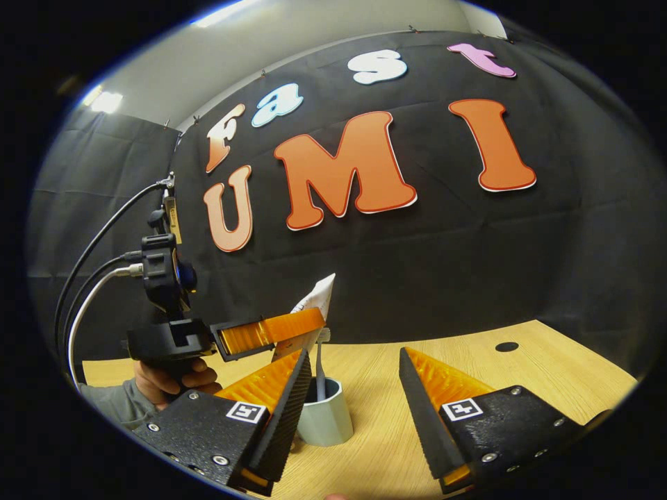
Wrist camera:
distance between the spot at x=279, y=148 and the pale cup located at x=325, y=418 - 74 cm
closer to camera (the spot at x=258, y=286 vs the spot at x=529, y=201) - the spot at x=529, y=201
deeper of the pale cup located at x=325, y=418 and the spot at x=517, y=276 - the spot at x=517, y=276
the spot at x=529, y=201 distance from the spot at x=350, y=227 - 47 cm
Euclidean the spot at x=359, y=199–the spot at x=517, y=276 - 46 cm
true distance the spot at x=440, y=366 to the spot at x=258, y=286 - 72 cm
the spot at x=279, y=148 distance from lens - 62 cm
